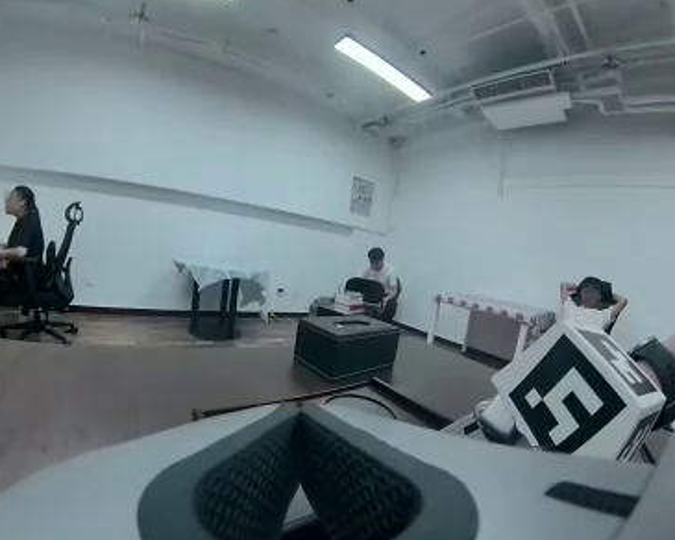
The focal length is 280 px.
In three-dimensional space, how far apart are the surface at [200, 37] and the surface at [317, 361]?
A) 2.13 metres
B) 3.61 metres
B
depth check: the surface at [200, 37] beyond the surface at [472, 232]?
A) No
B) Yes
A
Is the surface at [496, 124] or is the surface at [317, 361] the farther one from the camera?
A) the surface at [496, 124]
B) the surface at [317, 361]
A
Given the surface at [313, 296] and the surface at [320, 24], return the one closer to the camera.
A) the surface at [320, 24]
B) the surface at [313, 296]
A
Find the distance between the surface at [217, 291] and the camera.
A) 1.90 metres
B) 3.28 metres
B
